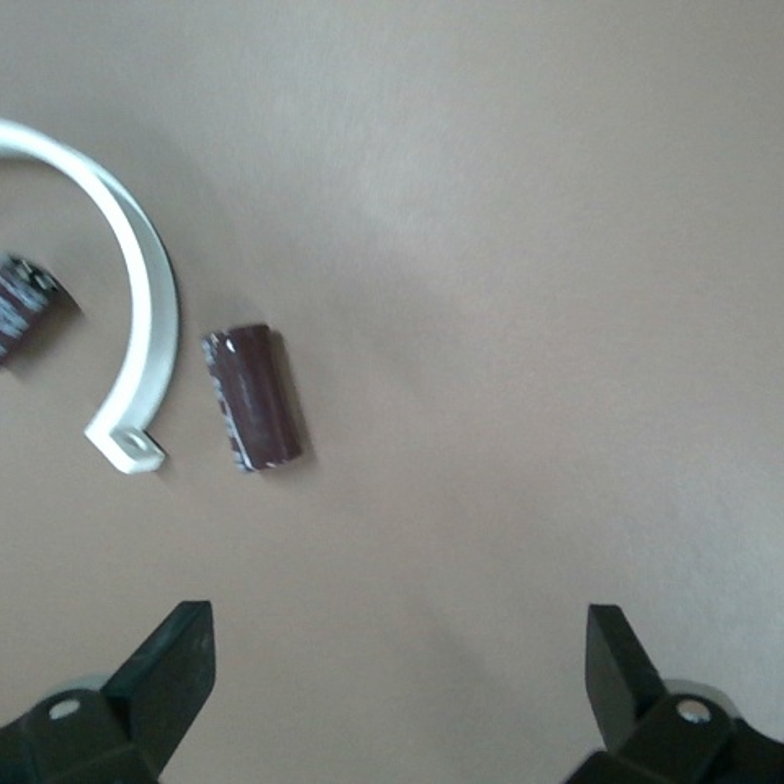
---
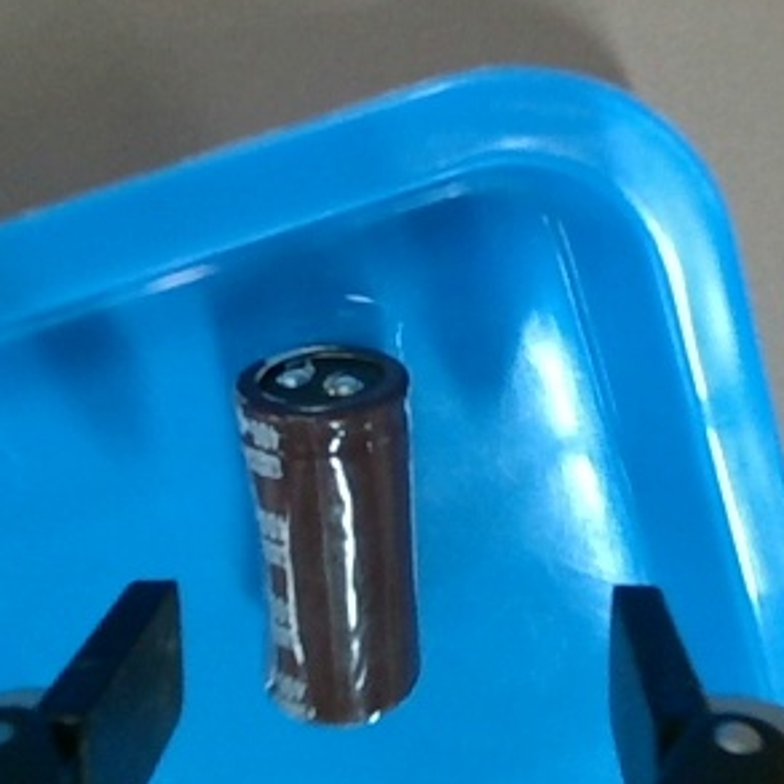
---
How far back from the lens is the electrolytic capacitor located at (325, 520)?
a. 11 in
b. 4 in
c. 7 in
c.
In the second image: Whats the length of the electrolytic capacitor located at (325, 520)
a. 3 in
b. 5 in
a.
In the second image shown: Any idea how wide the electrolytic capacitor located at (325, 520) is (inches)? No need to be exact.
1 in
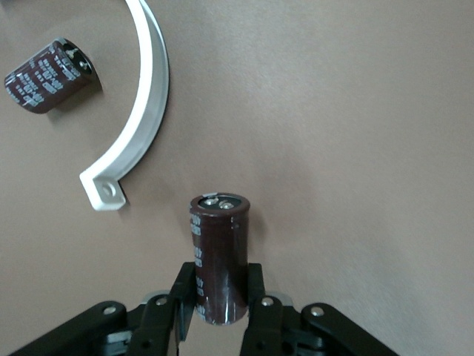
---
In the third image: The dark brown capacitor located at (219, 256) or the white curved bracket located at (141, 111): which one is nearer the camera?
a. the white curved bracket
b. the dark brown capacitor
b.
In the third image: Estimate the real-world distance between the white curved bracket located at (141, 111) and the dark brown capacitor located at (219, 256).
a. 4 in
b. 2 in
a.
